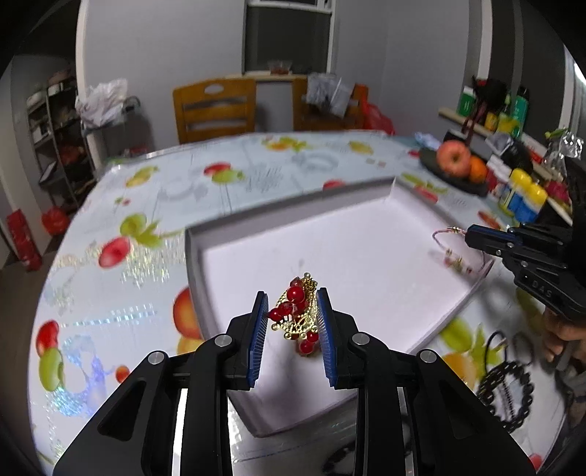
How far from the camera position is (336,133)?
1.846ft

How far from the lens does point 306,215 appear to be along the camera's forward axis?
0.883 ft

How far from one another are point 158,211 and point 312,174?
0.836 ft

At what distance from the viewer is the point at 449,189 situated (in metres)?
0.39

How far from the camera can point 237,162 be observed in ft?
1.31

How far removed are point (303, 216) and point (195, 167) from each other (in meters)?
0.25

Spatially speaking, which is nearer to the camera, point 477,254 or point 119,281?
point 119,281

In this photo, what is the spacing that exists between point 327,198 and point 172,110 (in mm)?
1154

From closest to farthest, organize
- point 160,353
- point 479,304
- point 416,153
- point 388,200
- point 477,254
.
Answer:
1. point 160,353
2. point 479,304
3. point 477,254
4. point 388,200
5. point 416,153

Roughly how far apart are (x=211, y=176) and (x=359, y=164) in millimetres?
283

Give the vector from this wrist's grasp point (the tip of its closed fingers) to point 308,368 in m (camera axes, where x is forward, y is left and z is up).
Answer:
(0.016, -0.012, -0.058)

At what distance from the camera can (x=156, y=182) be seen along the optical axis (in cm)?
34.1

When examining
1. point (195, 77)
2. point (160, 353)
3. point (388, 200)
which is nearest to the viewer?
point (160, 353)

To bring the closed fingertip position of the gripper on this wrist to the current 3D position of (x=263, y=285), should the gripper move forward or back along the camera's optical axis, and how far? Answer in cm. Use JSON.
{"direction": "forward", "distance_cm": 7.1}

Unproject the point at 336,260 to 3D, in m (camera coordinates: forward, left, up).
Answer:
(0.228, -0.044, -0.019)

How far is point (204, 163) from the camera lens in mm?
396

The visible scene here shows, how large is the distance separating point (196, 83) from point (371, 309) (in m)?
1.17

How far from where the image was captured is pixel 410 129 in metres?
1.05

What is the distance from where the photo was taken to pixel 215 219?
0.709 feet

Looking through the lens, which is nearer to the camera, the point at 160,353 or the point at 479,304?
the point at 160,353

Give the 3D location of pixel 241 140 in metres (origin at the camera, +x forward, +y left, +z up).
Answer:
(0.486, 0.122, 0.239)

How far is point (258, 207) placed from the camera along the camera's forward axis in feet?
0.77

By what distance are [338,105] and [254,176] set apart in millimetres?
945

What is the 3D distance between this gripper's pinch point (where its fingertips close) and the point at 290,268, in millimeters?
87

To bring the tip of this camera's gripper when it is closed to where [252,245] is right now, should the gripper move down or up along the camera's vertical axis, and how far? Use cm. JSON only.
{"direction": "up", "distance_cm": 3.1}

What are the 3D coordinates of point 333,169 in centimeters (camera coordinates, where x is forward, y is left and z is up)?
(39.1, -7.2, 13.1)
